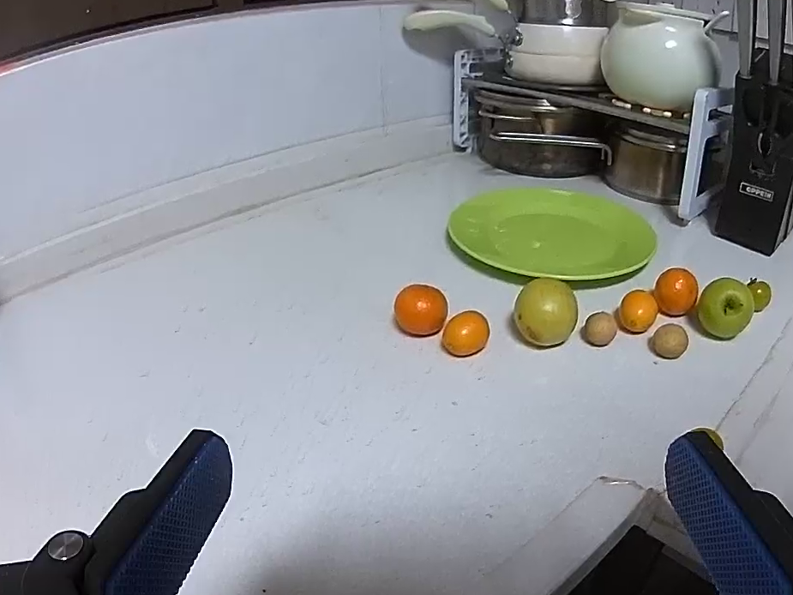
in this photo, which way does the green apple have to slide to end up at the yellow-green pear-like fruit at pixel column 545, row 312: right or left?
left
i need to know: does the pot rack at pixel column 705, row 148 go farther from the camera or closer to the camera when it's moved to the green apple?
closer
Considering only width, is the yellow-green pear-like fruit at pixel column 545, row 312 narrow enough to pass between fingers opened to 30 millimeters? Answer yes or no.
no
